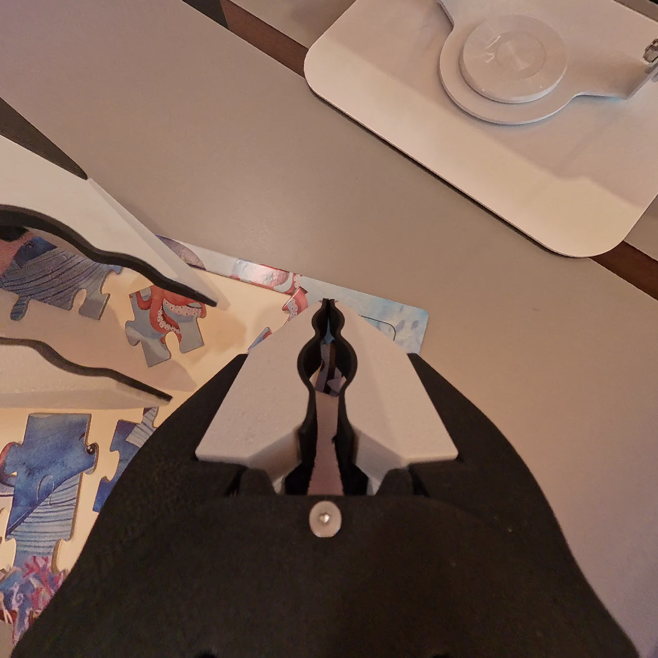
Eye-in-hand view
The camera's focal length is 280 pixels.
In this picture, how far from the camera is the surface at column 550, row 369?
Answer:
14.7 centimeters
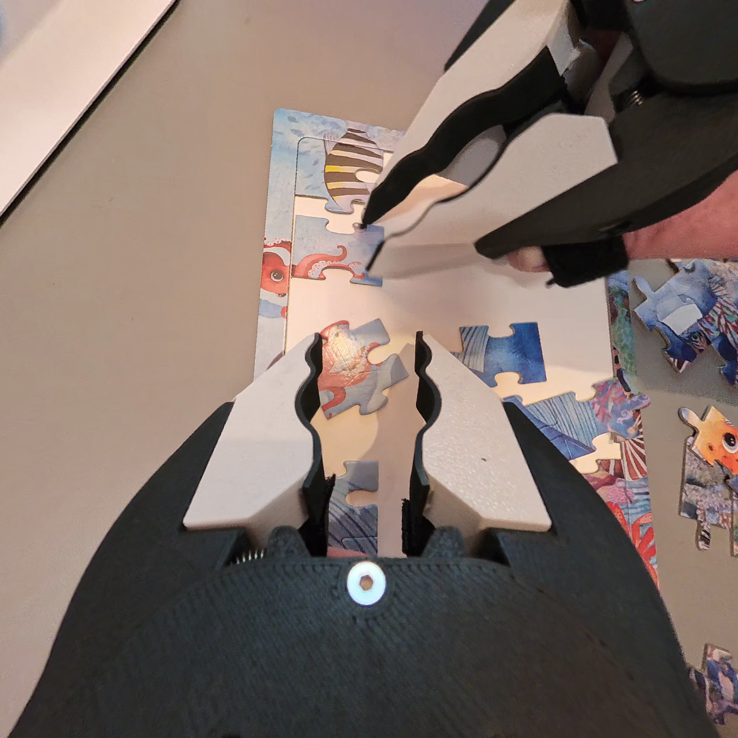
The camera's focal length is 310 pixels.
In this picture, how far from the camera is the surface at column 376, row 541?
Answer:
14.6 centimeters
